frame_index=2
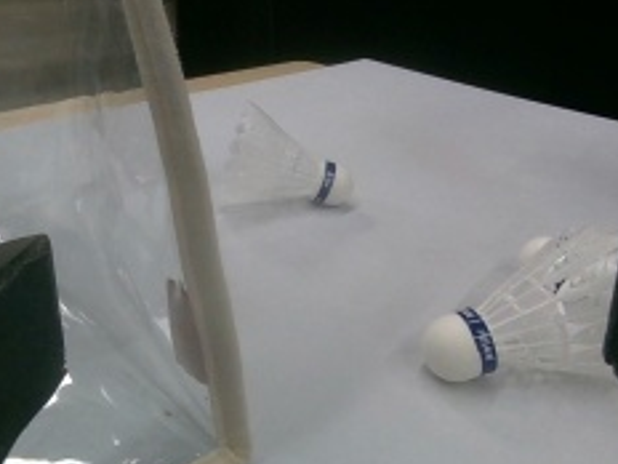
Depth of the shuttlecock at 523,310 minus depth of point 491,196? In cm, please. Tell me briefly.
-17.8 cm, approximately.

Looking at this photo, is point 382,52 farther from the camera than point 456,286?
yep

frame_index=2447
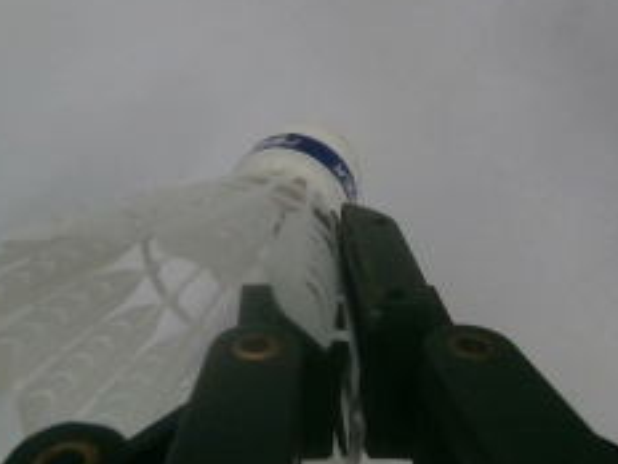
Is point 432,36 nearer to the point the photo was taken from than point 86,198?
nope

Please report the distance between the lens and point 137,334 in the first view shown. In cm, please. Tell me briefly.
About 23.6 cm.

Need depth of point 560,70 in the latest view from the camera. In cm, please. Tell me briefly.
Looks like 28.3 cm.

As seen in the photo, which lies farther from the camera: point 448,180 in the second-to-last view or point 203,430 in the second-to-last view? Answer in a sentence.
Point 448,180 in the second-to-last view is the more distant one.

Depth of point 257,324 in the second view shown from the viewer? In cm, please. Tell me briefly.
8.0 cm from the camera.

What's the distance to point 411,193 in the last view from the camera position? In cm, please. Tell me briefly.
About 22.7 cm.

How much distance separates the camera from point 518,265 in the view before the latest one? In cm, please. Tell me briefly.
About 32.1 cm from the camera.

